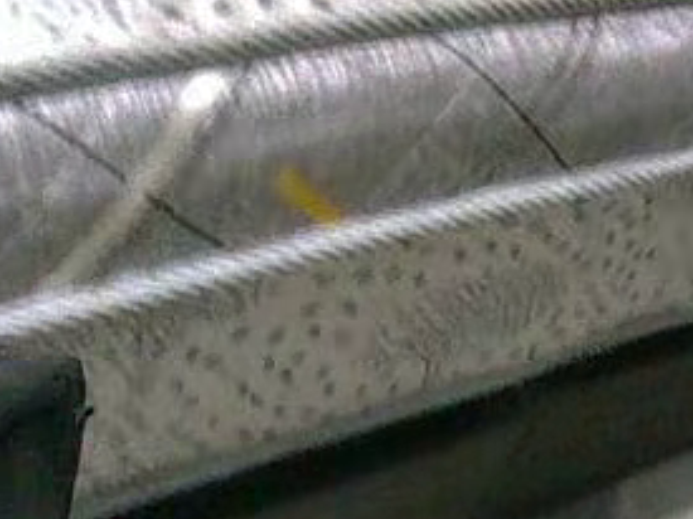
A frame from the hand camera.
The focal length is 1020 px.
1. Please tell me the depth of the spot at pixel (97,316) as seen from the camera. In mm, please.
315 mm.
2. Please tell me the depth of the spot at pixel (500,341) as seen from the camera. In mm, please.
468 mm.
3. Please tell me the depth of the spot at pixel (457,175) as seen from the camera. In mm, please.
369 mm.
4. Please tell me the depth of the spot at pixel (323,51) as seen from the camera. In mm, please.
335 mm.
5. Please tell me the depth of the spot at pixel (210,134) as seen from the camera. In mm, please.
313 mm.
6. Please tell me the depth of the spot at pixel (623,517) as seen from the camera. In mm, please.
746 mm.
